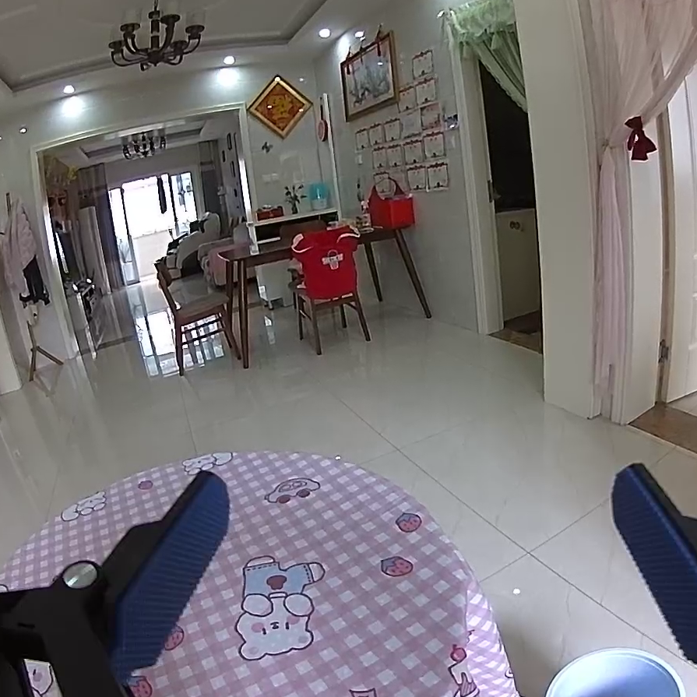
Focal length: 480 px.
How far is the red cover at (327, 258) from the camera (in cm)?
315.1
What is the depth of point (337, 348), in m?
3.223
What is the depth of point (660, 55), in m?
1.332
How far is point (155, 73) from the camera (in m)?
3.503
